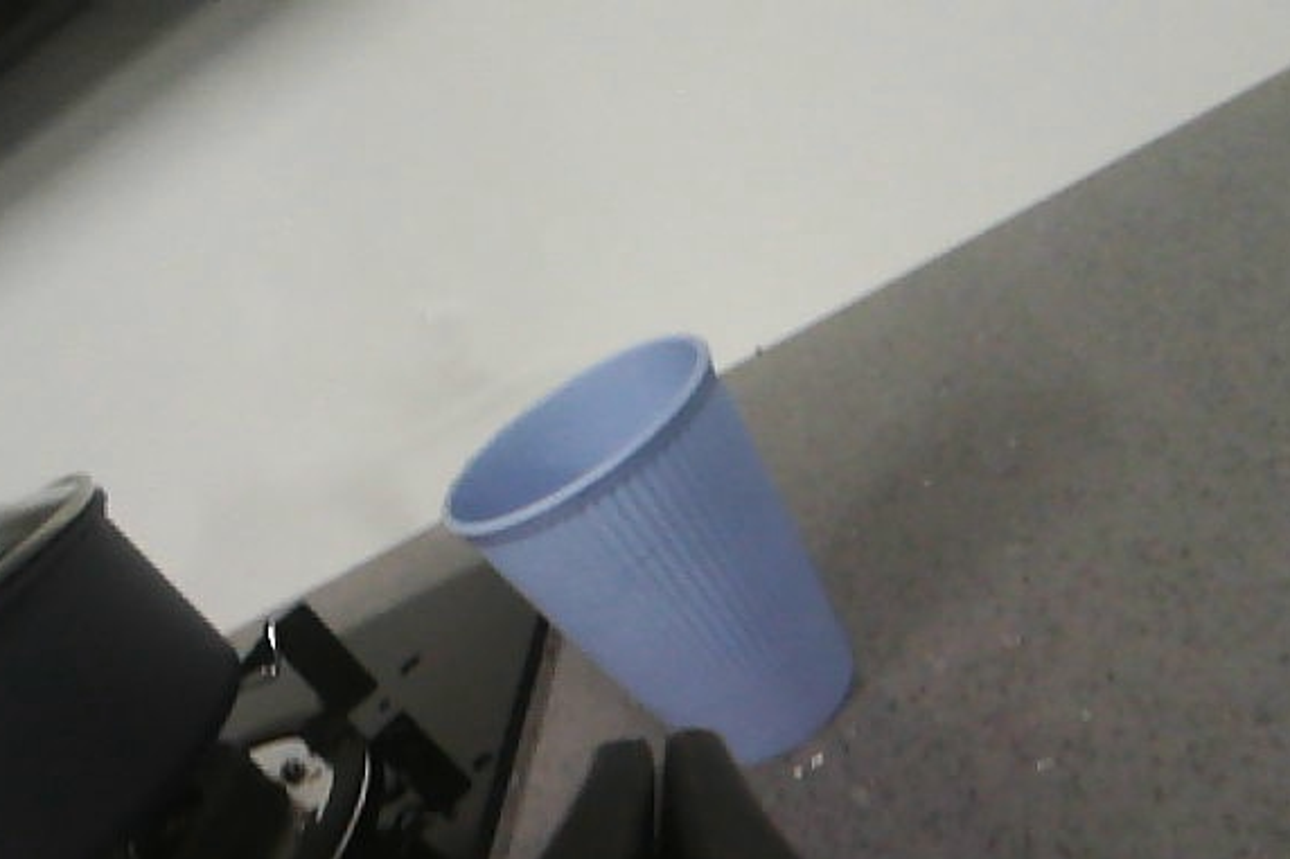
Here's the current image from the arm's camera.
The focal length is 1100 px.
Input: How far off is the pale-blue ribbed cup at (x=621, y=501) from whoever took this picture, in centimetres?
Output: 25.5 centimetres
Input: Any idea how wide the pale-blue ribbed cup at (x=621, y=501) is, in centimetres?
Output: 6.7 centimetres
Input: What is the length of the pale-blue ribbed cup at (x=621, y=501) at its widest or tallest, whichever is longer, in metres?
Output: 0.114 metres
